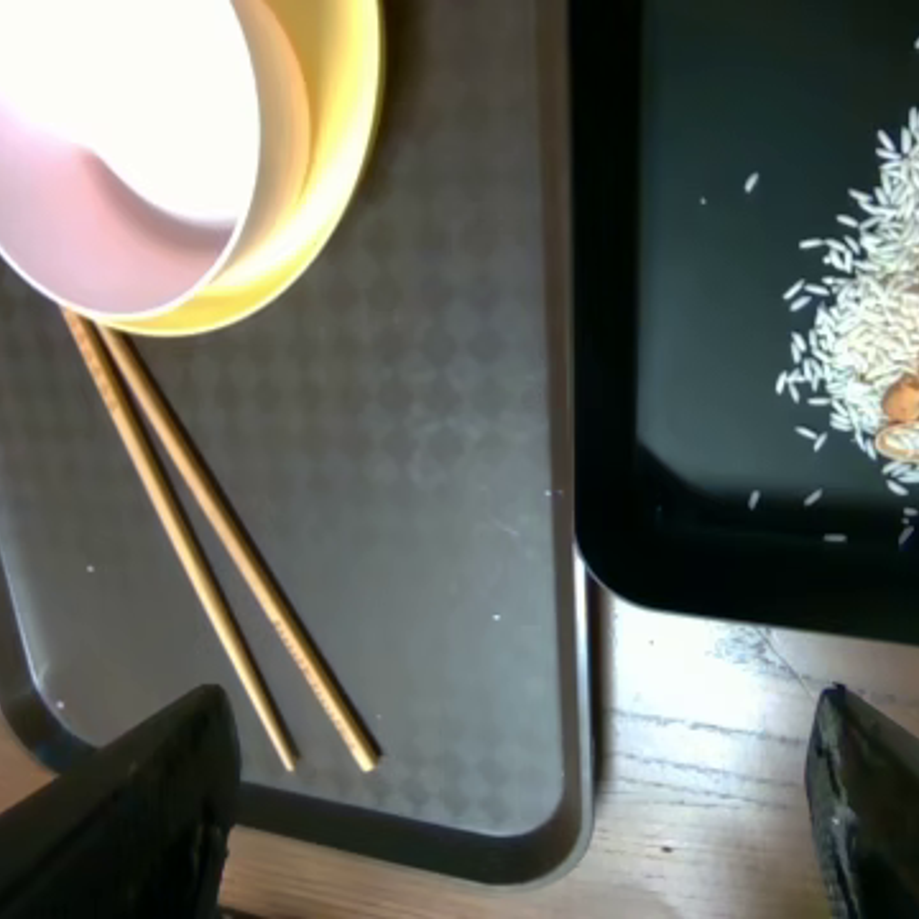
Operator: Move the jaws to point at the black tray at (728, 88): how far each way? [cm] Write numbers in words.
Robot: six centimetres right; seven centimetres up
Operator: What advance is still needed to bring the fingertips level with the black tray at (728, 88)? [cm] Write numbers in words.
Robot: eighteen centimetres
